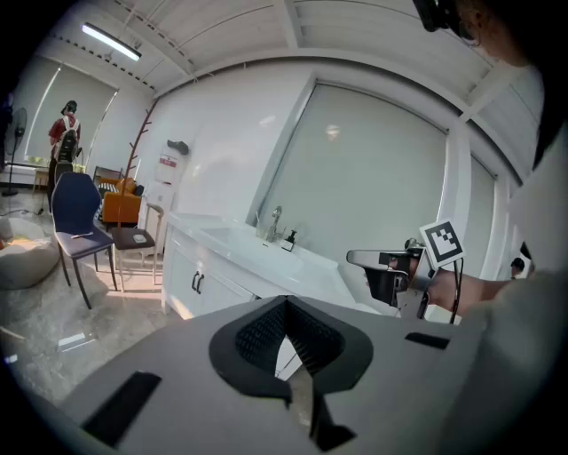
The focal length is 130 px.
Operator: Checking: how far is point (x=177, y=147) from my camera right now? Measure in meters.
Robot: Approximately 1.137 meters.
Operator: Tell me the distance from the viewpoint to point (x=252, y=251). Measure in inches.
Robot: The camera is 35.9 inches from point (x=252, y=251).
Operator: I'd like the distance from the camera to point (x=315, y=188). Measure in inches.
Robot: Maybe 42.3 inches.
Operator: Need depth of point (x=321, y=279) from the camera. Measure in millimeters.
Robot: Close to 696 millimeters.
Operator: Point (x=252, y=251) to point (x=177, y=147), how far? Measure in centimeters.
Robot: Just about 146.8 centimeters.
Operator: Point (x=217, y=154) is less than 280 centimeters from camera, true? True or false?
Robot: True
